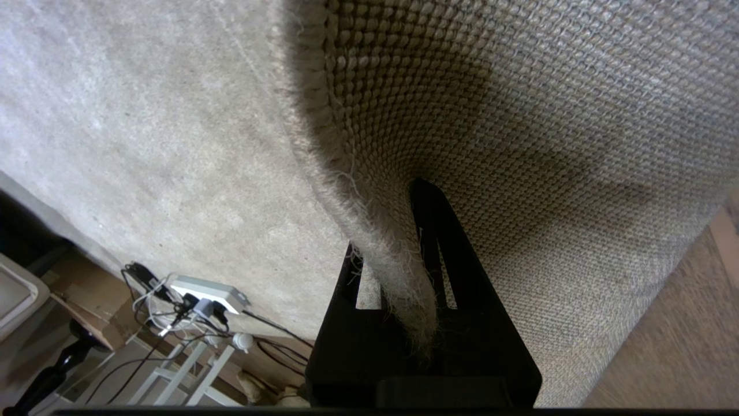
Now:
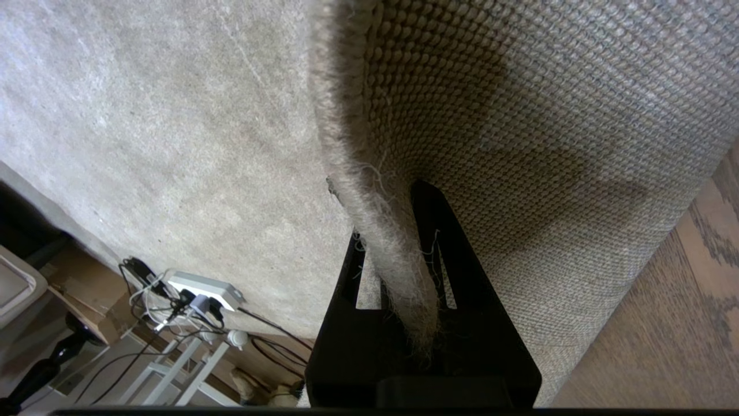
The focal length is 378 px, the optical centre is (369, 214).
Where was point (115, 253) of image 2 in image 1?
[116, 258]
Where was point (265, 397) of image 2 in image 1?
[272, 399]
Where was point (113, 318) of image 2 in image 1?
[117, 323]
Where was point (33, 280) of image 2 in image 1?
[34, 288]
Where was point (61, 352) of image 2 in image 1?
[66, 359]
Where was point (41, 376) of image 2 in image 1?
[48, 384]
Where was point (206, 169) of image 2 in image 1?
[206, 170]
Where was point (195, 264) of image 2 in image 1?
[197, 267]
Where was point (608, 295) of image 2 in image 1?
[640, 294]
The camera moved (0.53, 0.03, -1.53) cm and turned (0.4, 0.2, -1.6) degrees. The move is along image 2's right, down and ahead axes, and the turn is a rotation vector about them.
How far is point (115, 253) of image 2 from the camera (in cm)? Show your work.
In image 1: (116, 258)
Lens distortion: small
Without the rotation = (116, 258) rotated by (-0.4, -0.2, 1.6) degrees = (113, 254)
Disparity in x = 113 - 115 = -2 px, too small to triangulate
Depth ≈ 100.2 cm
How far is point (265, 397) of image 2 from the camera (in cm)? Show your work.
In image 1: (272, 399)
Lens distortion: small
Without the rotation = (272, 399) rotated by (-0.4, -0.2, 1.6) degrees = (265, 400)
Disparity in y = 400 - 397 = 3 px, too small to triangulate
Depth ≈ 137.5 cm
